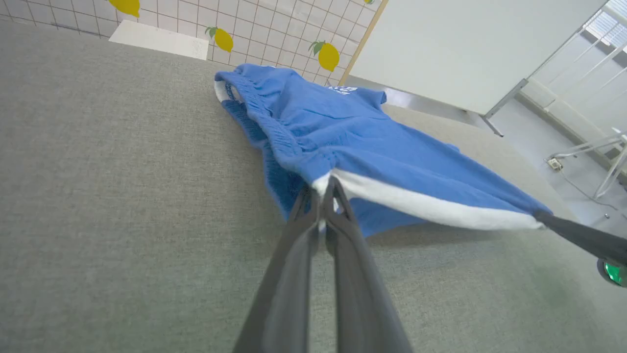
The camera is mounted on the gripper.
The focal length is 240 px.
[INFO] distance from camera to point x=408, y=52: 103.1 cm
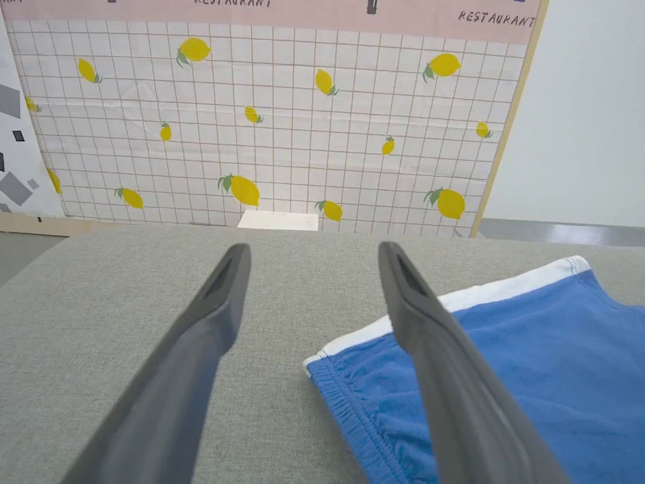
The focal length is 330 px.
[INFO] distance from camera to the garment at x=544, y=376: 24.2 cm
